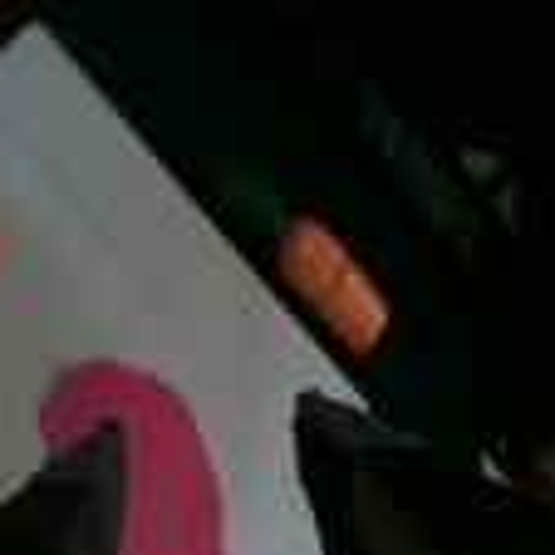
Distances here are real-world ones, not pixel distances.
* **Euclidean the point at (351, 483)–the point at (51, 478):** 0.045 m
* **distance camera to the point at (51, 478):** 0.112 m
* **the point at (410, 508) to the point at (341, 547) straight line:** 0.029 m
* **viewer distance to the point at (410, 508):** 0.098 m
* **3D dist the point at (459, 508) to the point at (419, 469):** 0.013 m
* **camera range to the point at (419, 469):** 0.110 m
